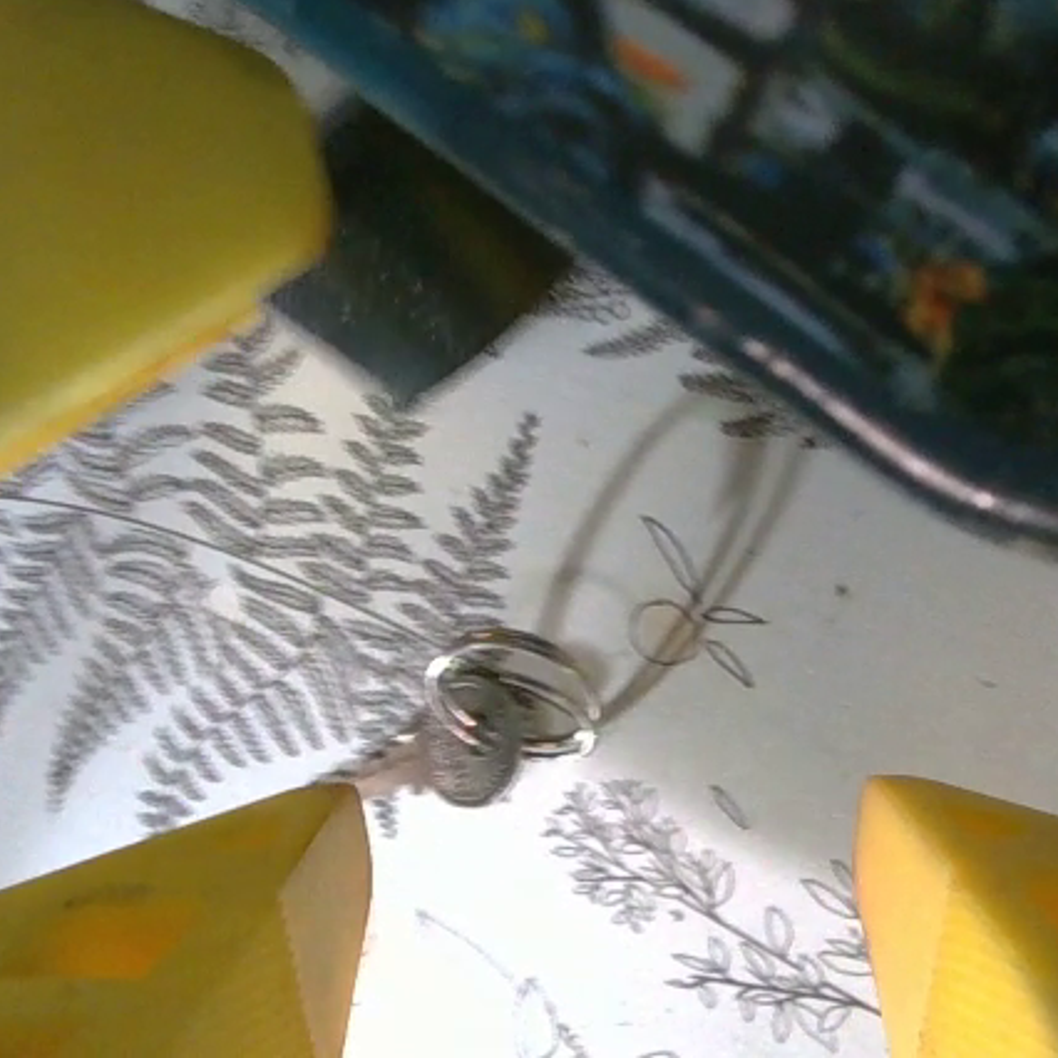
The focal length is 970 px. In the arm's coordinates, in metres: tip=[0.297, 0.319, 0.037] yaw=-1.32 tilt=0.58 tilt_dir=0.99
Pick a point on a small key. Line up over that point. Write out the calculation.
Small key: pixel (450, 766)
Going straight down, the gripper lands at: (690, 758)
Error right in the image ≈ -0.033 m
Error up in the image ≈ -0.005 m
Image right, in the arm's axes = (cos(yaw), sin(yaw)) = (cos(-1.32), sin(-1.32)) = (0.248, -0.969)
Image up, in the arm's axes = (-sin(yaw), cos(yaw)) = (0.969, 0.248)
Move = error right * image right + error up * image up = -0.033 * (0.248, -0.969) + (-0.005) * (0.969, 0.248) = (-0.013, 0.031) m
New position = tip + move = (0.297, 0.319) + (-0.013, 0.031) = (0.284, 0.350) m
Length of the move = sqrt((-0.013)^2 + 0.031^2) = 0.034 m
Lined up before moving (within 0.02 m)? 0.034 >= 0.02, so no
